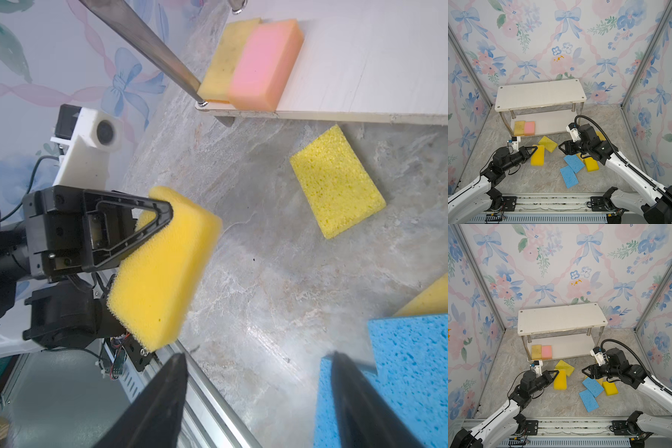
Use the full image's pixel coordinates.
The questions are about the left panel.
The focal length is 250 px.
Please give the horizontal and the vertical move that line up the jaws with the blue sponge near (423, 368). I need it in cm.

13.9 cm to the right and 10.7 cm down in the gripper's own frame.

